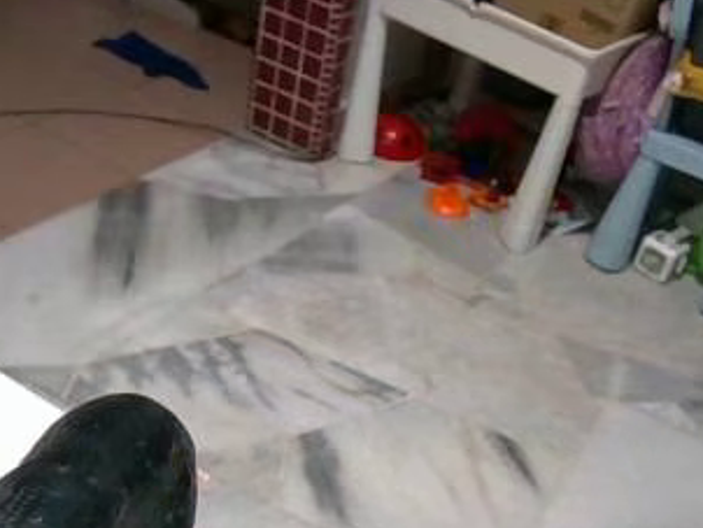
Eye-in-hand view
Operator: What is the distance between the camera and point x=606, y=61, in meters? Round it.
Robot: 1.62 m or so.
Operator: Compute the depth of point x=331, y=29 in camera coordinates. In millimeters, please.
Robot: It's about 1759 mm away.
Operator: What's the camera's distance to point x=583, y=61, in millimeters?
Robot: 1585 mm from the camera.
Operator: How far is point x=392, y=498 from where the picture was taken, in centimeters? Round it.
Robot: About 120 cm.
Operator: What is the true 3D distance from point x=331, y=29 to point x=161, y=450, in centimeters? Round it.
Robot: It comes to 172 cm.
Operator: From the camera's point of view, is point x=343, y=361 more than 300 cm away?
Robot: Nope
